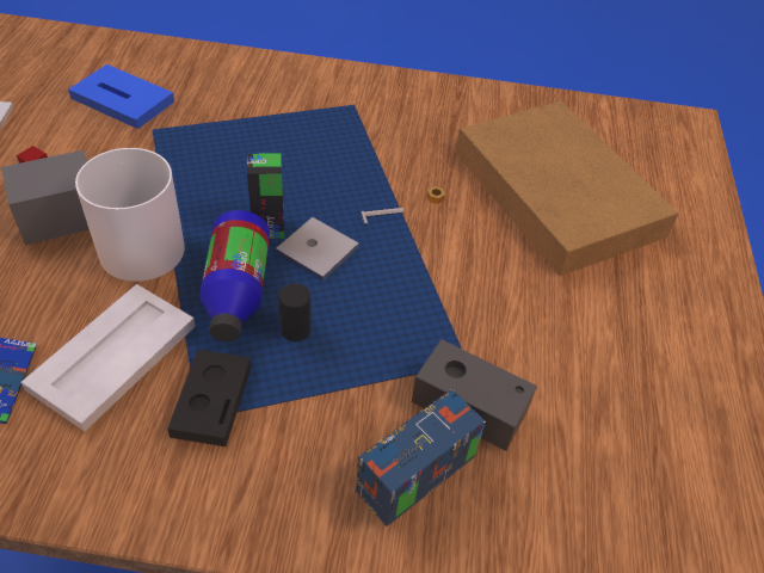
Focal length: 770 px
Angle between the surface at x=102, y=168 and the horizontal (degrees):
90
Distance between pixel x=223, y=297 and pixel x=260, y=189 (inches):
5.4
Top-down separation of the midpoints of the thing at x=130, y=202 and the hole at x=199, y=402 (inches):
9.0
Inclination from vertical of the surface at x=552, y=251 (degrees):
0
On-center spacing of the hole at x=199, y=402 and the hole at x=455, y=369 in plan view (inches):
9.5
